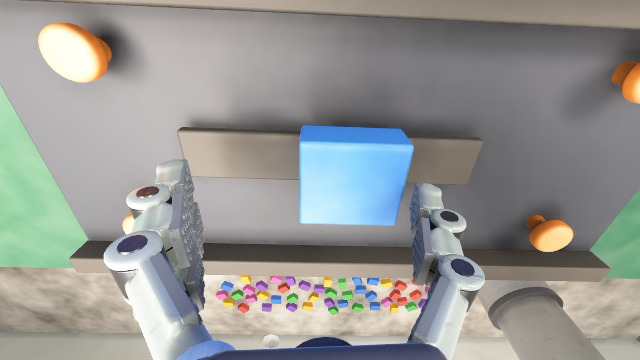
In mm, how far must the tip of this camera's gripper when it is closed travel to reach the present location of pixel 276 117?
63

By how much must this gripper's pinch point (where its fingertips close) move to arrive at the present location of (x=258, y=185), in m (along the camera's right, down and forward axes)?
(-0.041, -0.005, 0.058)

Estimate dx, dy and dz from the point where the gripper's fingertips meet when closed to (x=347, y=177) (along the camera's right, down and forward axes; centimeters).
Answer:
(2.2, -1.0, -0.2)

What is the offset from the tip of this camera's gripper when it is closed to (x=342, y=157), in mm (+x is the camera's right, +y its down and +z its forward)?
(19, -21, -8)

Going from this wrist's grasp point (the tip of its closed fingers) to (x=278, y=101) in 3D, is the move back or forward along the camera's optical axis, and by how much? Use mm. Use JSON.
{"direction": "forward", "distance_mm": 25}

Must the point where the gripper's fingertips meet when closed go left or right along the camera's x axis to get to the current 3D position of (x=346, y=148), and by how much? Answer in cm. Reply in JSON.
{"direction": "right", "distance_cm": 2.1}

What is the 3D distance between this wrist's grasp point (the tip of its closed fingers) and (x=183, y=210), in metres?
0.06

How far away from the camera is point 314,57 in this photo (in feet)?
0.51

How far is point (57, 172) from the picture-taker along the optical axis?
196 millimetres

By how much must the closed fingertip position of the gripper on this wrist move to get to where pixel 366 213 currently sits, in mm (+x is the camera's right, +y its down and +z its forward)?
(35, 11, 11)

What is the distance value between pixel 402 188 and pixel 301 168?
5.8 centimetres

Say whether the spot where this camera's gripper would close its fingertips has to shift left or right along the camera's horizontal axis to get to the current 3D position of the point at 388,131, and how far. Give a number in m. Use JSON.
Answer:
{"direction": "right", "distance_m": 0.046}

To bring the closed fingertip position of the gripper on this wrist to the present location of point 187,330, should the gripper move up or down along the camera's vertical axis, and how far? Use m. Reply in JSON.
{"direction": "down", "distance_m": 0.026}

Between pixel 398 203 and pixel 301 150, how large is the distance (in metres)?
0.07

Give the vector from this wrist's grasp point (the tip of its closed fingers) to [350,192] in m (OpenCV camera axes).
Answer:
(0.024, -0.002, 0.003)

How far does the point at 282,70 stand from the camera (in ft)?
0.53

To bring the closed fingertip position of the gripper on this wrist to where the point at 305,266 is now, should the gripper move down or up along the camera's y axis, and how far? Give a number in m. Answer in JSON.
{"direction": "down", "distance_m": 0.064}

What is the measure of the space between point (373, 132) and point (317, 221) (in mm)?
62

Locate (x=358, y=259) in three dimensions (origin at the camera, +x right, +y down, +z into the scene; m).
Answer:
(0.033, 0.068, 0.224)

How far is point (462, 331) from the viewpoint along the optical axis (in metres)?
1.71
